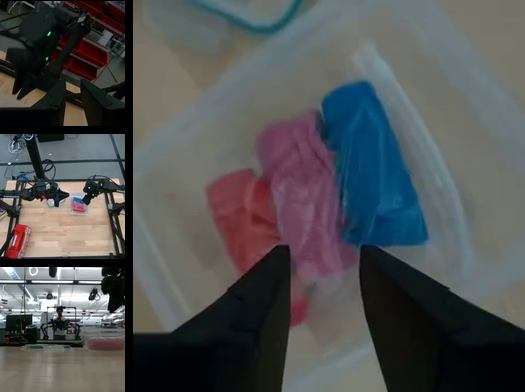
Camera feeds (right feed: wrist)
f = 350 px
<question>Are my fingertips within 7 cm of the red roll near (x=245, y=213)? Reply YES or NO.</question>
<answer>NO</answer>
